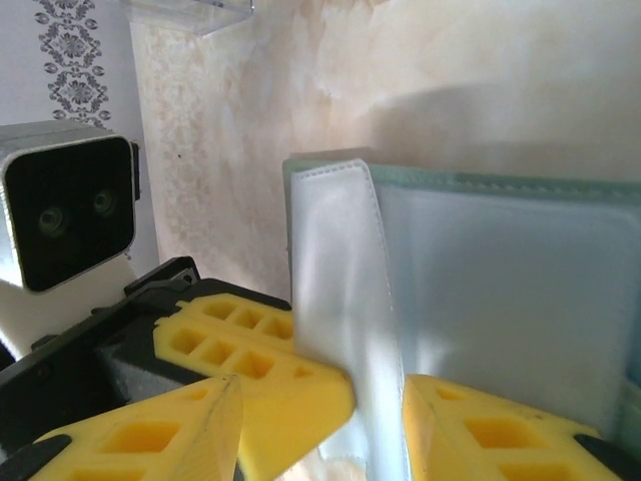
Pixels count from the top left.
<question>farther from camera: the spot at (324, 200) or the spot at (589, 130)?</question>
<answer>spot at (324, 200)</answer>
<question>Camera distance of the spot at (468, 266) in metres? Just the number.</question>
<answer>0.101</answer>
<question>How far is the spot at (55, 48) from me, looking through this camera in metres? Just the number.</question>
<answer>0.519</answer>
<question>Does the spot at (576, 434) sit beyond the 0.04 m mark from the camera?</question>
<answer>yes</answer>
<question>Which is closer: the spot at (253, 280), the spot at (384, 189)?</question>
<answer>spot at (384, 189)</answer>
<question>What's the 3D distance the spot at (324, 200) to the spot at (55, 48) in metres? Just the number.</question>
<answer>0.601</answer>
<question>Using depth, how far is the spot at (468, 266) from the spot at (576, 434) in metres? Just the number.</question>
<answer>0.045</answer>
